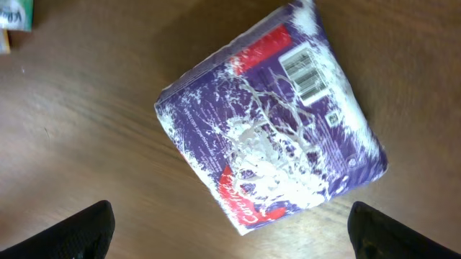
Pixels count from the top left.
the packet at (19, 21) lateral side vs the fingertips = left
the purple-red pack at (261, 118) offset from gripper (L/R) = 20 millimetres to the right
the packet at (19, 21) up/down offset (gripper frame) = 73 millimetres up
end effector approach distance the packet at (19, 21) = 155 millimetres
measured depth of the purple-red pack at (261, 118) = 142 millimetres
